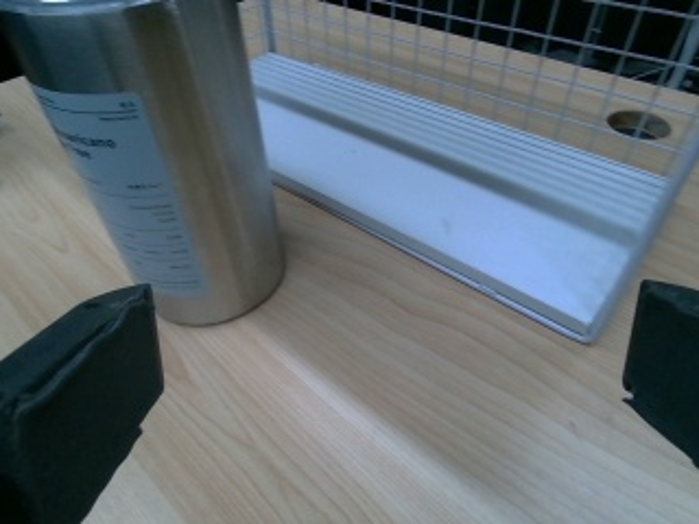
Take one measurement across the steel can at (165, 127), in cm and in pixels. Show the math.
Real span ≈ 8.2 cm
Opposite edges: (79, 175), (249, 82)
Span in the image = √((249 − 79)² + (175 − 82)²) = 194 px
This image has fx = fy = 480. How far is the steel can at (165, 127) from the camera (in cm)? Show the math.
Distance from the camera = focal length × real span ÷ span in the image = 480 × 8.2 ÷ 194 = 20.3 cm
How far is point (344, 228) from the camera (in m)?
0.316
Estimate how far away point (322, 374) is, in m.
0.239
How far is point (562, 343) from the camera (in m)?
0.246
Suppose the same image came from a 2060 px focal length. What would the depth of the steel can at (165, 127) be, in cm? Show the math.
Distance from the camera = focal length × real span ÷ span in the image = 2060 × 8.2 ÷ 194 = 87.1 cm
